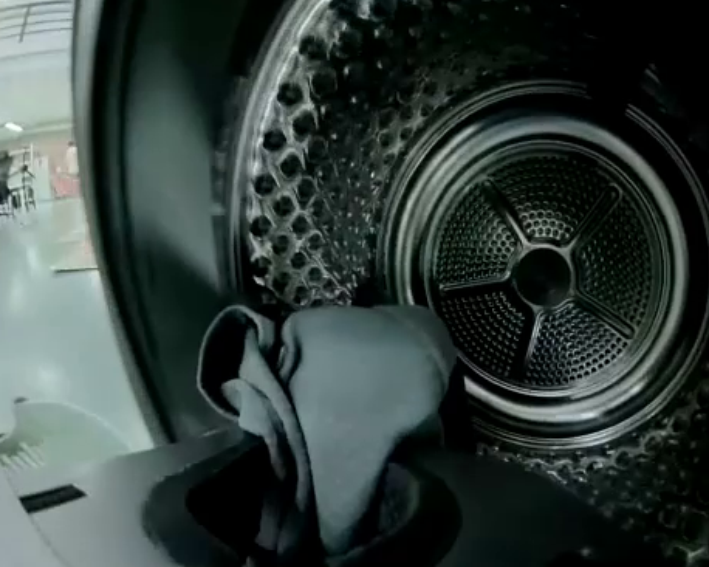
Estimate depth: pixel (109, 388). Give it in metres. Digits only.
0.362
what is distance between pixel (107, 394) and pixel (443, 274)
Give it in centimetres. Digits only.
83.9
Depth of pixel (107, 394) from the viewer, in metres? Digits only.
0.347
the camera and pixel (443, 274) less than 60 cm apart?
yes
